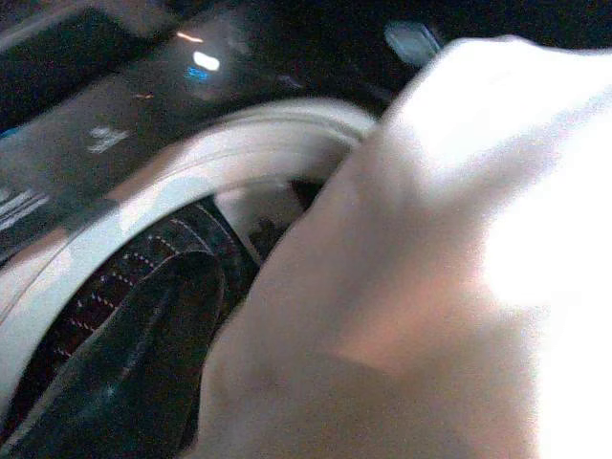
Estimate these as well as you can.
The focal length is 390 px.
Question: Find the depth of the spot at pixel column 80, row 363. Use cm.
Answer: 6.3 cm

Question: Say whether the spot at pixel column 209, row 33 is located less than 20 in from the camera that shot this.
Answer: Yes

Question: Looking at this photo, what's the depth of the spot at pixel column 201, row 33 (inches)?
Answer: 11.3 in

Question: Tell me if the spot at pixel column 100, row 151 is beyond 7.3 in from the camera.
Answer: Yes

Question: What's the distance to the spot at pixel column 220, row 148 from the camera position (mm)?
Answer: 359 mm

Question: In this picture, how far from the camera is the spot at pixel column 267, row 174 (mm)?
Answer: 405 mm

